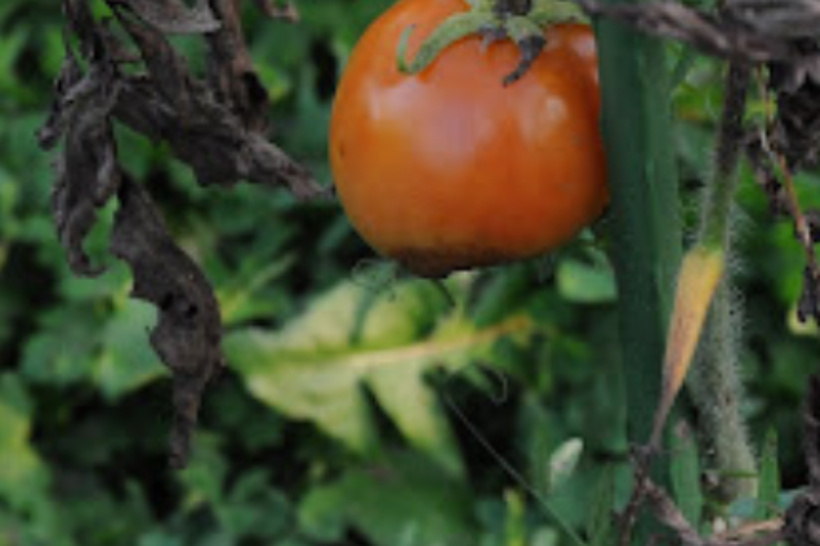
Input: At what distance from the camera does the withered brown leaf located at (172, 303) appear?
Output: 706 mm
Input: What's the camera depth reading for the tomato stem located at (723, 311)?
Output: 665 mm
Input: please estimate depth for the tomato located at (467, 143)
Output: 646 mm
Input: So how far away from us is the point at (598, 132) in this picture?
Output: 652 mm
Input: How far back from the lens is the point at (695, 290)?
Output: 612 mm
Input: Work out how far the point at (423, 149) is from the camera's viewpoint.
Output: 647 mm
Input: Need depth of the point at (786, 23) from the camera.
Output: 564 mm
